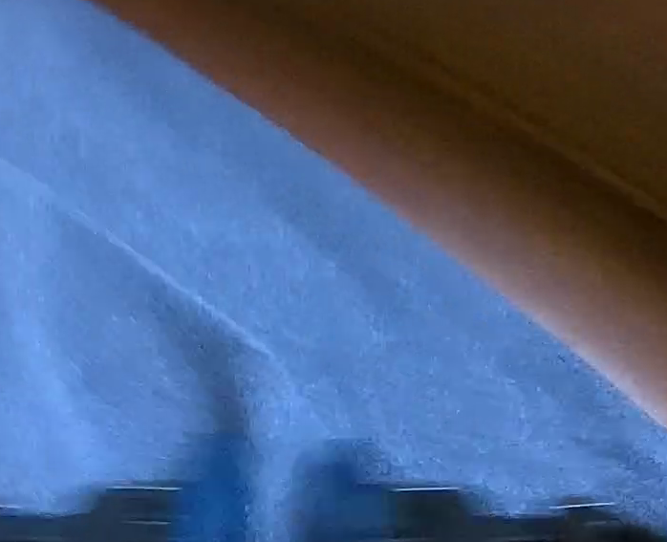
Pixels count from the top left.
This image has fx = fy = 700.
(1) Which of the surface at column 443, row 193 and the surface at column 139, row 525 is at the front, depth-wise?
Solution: the surface at column 139, row 525
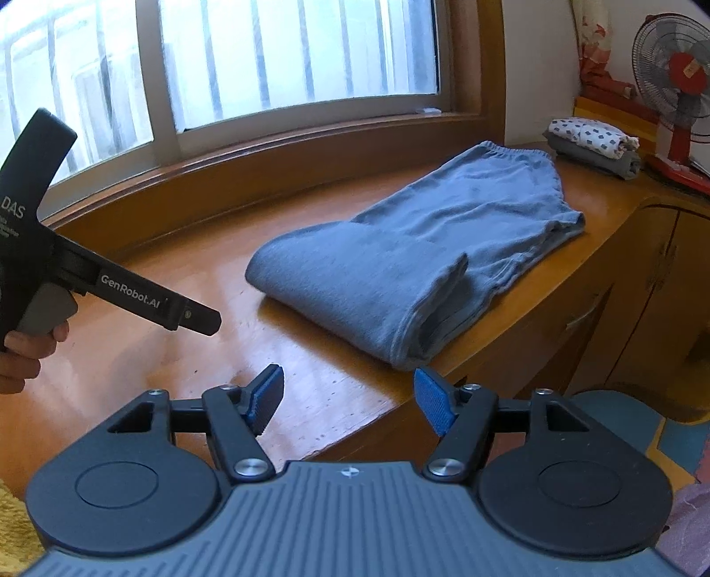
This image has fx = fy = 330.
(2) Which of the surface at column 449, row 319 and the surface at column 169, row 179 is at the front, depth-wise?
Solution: the surface at column 449, row 319
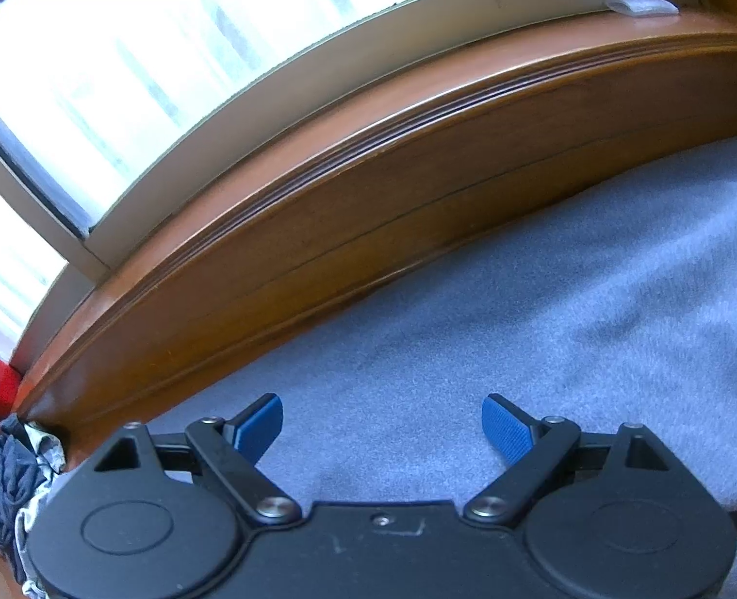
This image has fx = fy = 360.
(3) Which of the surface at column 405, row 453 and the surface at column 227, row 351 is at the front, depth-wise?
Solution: the surface at column 405, row 453
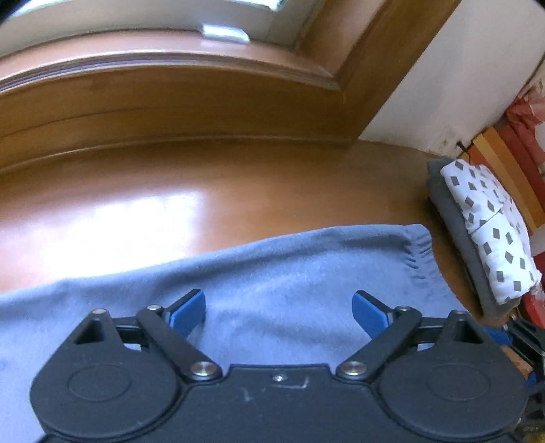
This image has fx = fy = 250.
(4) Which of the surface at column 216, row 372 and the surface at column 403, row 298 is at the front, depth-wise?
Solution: the surface at column 216, row 372
